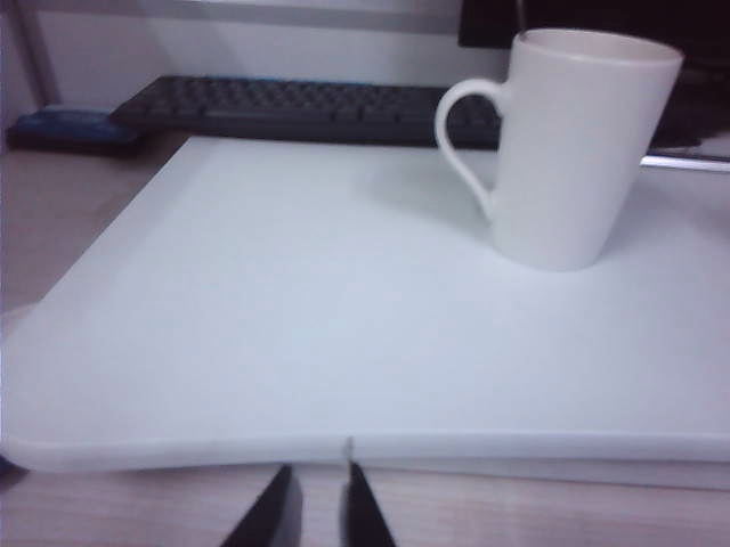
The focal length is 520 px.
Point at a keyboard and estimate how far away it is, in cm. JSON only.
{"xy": [226, 107], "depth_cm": 46.7}
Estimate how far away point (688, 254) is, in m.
0.340
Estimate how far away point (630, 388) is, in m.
0.239
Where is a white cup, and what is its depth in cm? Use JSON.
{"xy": [582, 99], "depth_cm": 25.2}
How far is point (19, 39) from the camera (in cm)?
54.1
